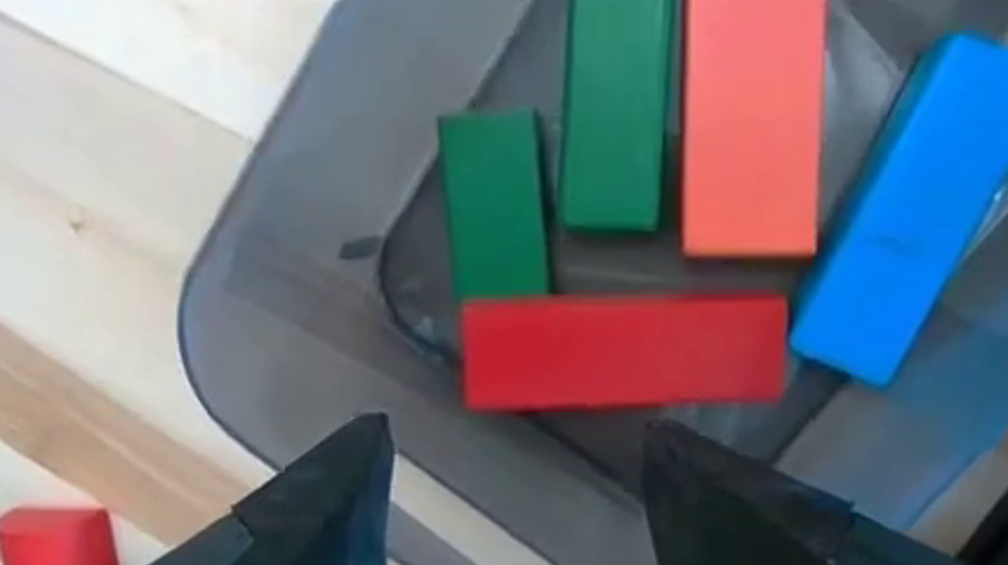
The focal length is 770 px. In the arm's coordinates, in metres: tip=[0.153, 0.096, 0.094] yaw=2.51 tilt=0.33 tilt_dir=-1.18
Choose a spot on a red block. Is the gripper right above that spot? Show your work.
Red block: pixel (564, 351)
Spot straight below the gripper: (578, 342)
Offset right in the picture: about -0.003 m
Offset up in the picture: about -0.002 m
Picture right, in the arm's axes = (cos(yaw), sin(yaw)) = (cos(2.51), sin(2.51)) = (-0.807, 0.590)
Picture up, in the arm's axes = (-sin(yaw), cos(yaw)) = (-0.590, -0.807)
Move = offset right * picture right + offset up * picture up = -0.003 * (-0.807, 0.590) + (-0.002) * (-0.590, -0.807) = (0.004, 0.000) m
New position = tip + move = (0.153, 0.096) + (0.004, 0.000) = (0.157, 0.096) m
Distance to move = sqrt(0.004^2 + 0.000^2) = 0.004 m
Lined up (within 0.02 m)? 0.004 < 0.02, so yes
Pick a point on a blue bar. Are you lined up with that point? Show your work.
Blue bar: pixel (978, 92)
Spot straight below the gripper: (578, 342)
Offset right in the picture: about 0.079 m
Offset up in the picture: about 0.056 m
Picture right, in the arm's axes = (cos(yaw), sin(yaw)) = (cos(2.51), sin(2.51)) = (-0.807, 0.590)
Picture up, in the arm's axes = (-sin(yaw), cos(yaw)) = (-0.590, -0.807)
Move = offset right * picture right + offset up * picture up = 0.079 * (-0.807, 0.590) + 0.056 * (-0.590, -0.807) = (-0.097, 0.001) m
New position = tip + move = (0.153, 0.096) + (-0.097, 0.001) = (0.056, 0.097) m
Distance to move = sqrt((-0.097)^2 + 0.001^2) = 0.097 m
Lined up (within 0.02 m)? 0.097 >= 0.02, so no
